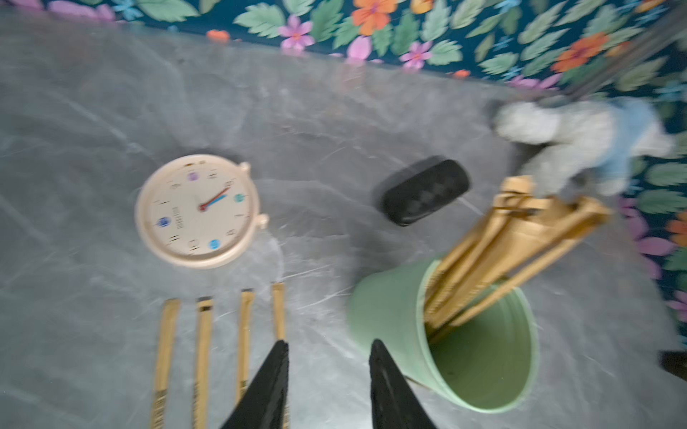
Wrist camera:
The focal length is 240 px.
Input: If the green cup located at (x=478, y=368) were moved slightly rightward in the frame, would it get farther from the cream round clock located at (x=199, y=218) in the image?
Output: Yes.
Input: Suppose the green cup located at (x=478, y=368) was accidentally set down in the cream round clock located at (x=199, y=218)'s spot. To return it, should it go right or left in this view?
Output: Right.
